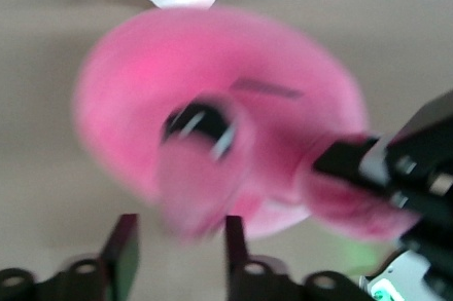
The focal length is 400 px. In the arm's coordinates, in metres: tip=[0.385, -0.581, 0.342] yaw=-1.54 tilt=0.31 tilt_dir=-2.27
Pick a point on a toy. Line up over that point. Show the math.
Toy: pixel (212, 118)
Going straight down, the gripper lands at: (160, 181)
Error right in the image: about 0.032 m
Error up in the image: about 0.032 m
Image right, in the arm's axes = (cos(yaw), sin(yaw)) = (cos(-1.54), sin(-1.54)) = (0.031, -1.000)
Image up, in the arm's axes = (-sin(yaw), cos(yaw)) = (1.000, 0.031)
Move = error right * image right + error up * image up = 0.032 * (0.031, -1.000) + 0.032 * (1.000, 0.031) = (0.033, -0.031) m
New position = tip + move = (0.385, -0.581) + (0.033, -0.031) = (0.418, -0.612) m
Length of the move = sqrt(0.033^2 + (-0.031)^2) = 0.045 m
Lined up before the move (within 0.02 m)? 0.045 >= 0.02, so no
